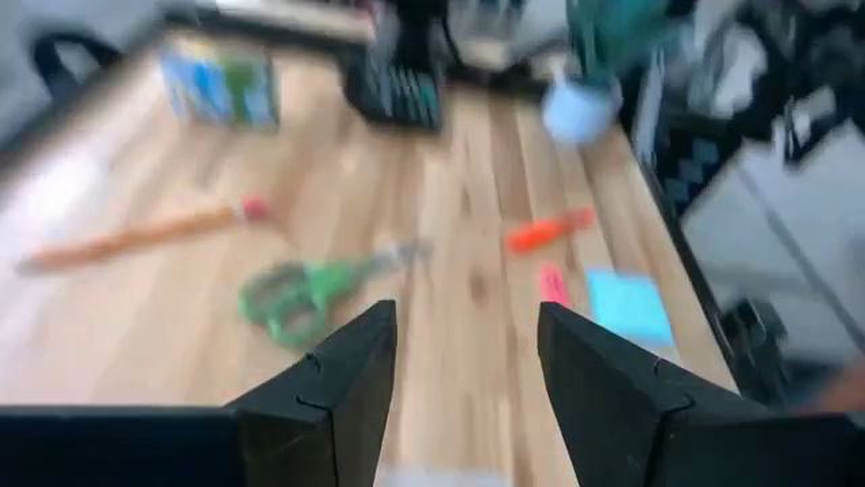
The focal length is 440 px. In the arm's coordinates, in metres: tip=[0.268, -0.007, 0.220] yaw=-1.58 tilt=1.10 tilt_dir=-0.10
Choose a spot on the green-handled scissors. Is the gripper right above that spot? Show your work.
Green-handled scissors: pixel (314, 287)
Going straight down, the gripper lands: below the picture
Error right in the picture ≈ -0.077 m
Error up in the picture ≈ 0.177 m
Picture right, in the arm's axes = (cos(yaw), sin(yaw)) = (cos(-1.58), sin(-1.58)) = (-0.009, -1.000)
Picture up, in the arm's axes = (-sin(yaw), cos(yaw)) = (1.000, -0.009)
Move = error right × picture right + error up × picture up = -0.077 × (-0.009, -1.000) + 0.177 × (1.000, -0.009) = (0.178, 0.075) m
Goal = tip + move = (0.268, -0.007) + (0.178, 0.075) = (0.446, 0.068) m
Distance to move = √(0.178² + 0.075²) = 0.193 m
Lined up (within 0.02 m)? 0.193 ≥ 0.02, so no
